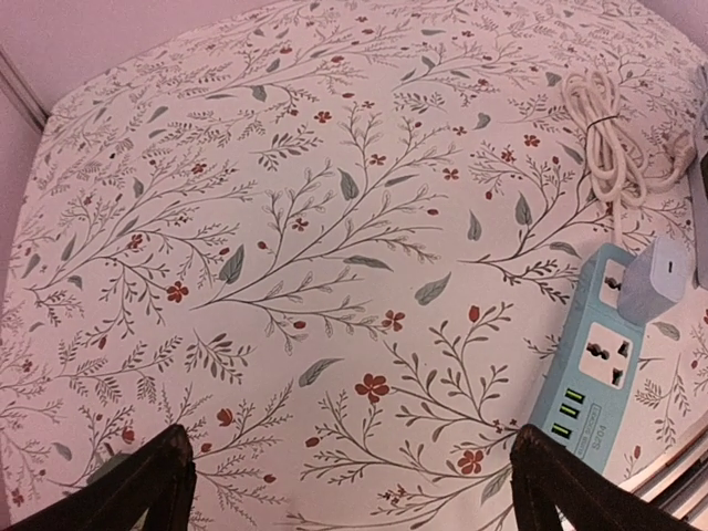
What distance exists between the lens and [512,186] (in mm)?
285

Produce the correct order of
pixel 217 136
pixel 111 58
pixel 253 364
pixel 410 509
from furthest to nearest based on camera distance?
pixel 111 58
pixel 217 136
pixel 253 364
pixel 410 509

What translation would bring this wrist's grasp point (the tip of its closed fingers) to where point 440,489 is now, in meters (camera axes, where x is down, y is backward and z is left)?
(0.083, -0.098, -0.053)

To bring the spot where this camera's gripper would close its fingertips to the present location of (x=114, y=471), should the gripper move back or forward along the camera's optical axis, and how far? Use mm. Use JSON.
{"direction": "back", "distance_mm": 28}

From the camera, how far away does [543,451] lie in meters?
0.076

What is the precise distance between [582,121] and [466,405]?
29.4cm

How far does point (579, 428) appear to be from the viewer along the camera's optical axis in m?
0.170

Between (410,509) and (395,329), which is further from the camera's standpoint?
(395,329)

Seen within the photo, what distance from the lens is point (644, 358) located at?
0.207m

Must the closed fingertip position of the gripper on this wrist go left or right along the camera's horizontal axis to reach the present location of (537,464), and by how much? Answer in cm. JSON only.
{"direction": "right", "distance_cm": 4.7}

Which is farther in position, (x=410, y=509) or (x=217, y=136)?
(x=217, y=136)

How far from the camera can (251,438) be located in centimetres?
21.5

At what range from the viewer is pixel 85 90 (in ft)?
1.502

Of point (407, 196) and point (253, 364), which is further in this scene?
point (407, 196)

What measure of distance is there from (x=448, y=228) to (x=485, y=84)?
7.49 inches

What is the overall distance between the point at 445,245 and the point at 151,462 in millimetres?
234

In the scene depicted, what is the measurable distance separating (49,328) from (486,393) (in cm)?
36.6

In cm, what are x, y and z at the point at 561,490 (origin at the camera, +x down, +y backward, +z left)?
(5.2, -6.5, -4.8)

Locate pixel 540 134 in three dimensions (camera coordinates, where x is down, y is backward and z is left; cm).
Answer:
(-11.8, -31.1, -17.8)

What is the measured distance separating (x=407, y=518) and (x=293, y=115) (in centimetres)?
34.8

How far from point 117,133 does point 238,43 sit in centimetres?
20.0

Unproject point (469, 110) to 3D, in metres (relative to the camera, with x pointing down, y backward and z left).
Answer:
(-0.144, -0.331, -0.114)

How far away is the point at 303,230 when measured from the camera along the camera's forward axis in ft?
0.931

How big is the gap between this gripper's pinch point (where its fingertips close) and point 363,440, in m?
0.130

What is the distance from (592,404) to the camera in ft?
0.573

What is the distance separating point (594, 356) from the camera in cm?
18.7

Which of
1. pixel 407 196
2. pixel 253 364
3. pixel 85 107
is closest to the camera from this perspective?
pixel 253 364
